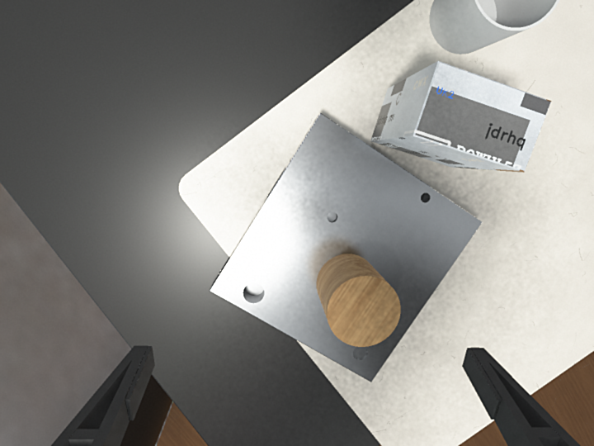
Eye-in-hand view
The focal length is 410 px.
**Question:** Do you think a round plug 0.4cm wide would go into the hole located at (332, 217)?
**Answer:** yes

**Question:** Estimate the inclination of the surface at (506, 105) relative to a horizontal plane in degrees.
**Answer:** 0

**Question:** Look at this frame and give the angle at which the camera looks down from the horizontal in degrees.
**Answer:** 80

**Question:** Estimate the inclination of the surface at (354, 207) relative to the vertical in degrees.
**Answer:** 90

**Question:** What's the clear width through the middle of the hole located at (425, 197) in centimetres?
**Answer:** 0.8

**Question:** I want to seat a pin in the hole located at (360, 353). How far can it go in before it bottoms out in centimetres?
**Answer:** 0.3

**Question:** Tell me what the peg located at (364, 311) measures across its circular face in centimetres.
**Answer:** 4.9

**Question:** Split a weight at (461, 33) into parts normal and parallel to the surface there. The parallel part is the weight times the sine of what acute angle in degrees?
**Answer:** 88

